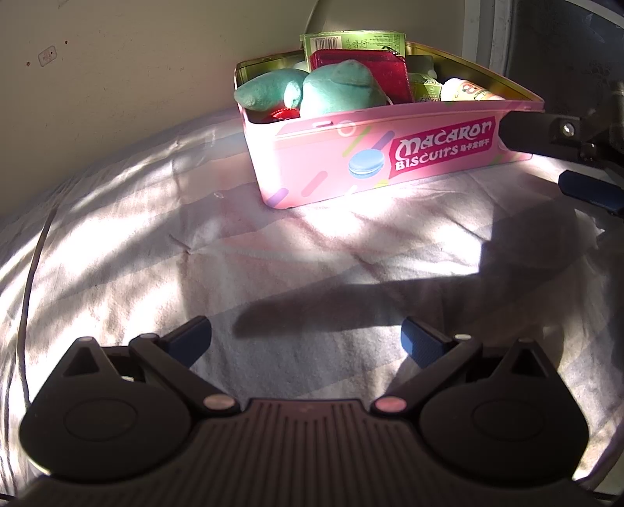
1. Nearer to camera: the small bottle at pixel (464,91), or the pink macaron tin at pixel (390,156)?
pink macaron tin
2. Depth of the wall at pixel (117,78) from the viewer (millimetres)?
311
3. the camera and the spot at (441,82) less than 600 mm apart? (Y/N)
Y
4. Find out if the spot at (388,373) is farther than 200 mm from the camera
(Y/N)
N
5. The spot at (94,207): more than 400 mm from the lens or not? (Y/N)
N
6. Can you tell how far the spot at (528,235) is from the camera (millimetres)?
174
